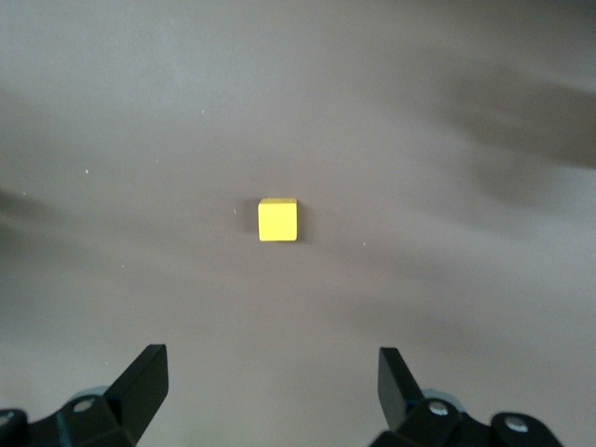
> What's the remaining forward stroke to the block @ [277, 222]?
31.2 centimetres in the pointing direction.
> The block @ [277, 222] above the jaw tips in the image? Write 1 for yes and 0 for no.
1.
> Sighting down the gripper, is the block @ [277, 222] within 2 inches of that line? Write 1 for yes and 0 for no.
1
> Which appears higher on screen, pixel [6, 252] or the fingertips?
Pixel [6, 252] is higher in the photo.
